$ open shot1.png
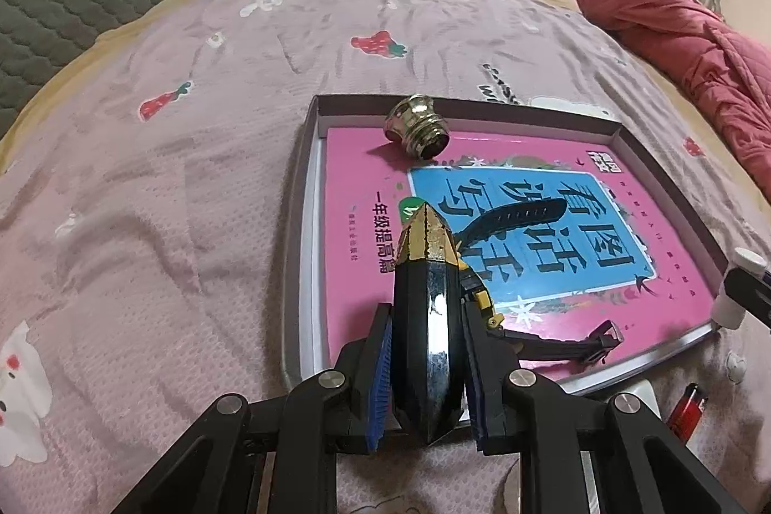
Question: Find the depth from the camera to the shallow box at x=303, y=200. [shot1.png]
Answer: roughly 18.6 centimetres

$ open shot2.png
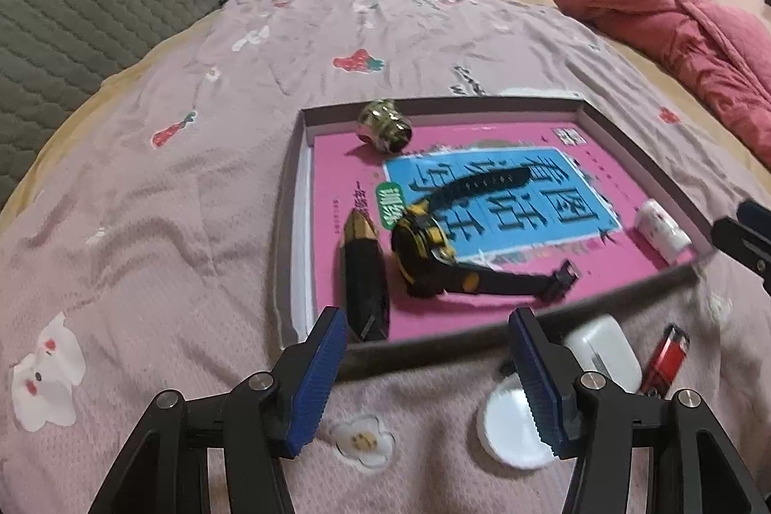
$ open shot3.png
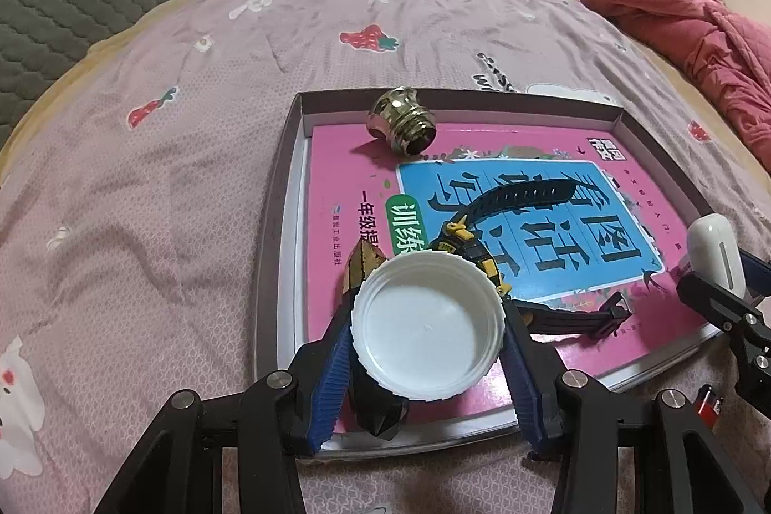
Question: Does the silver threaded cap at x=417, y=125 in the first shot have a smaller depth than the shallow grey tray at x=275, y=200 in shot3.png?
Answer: no

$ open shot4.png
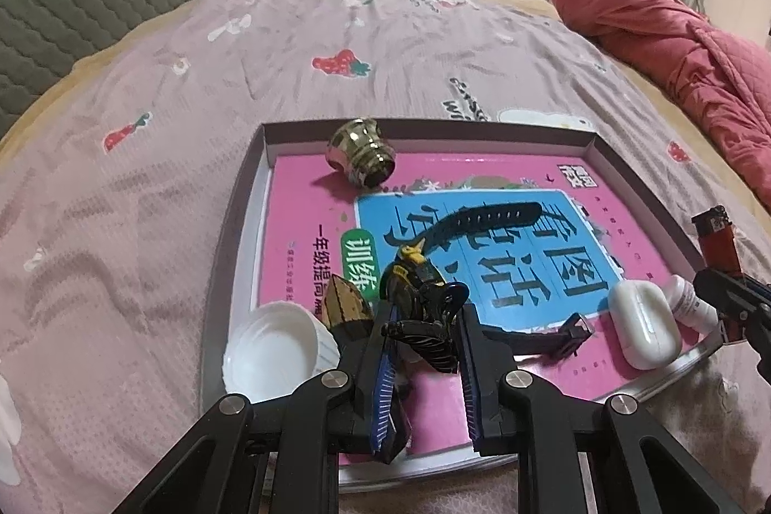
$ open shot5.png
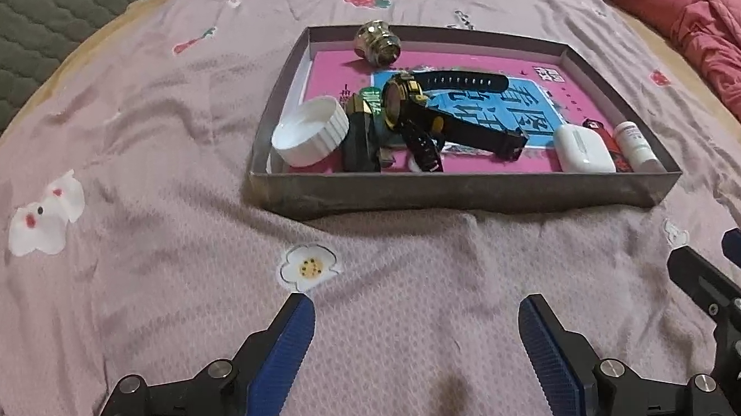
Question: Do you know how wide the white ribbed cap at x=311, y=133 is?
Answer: roughly 4.9 centimetres

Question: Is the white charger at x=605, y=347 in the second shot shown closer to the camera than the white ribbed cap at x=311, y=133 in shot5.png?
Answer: yes

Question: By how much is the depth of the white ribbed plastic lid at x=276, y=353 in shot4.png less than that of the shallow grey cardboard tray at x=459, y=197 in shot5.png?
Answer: 7.5 centimetres

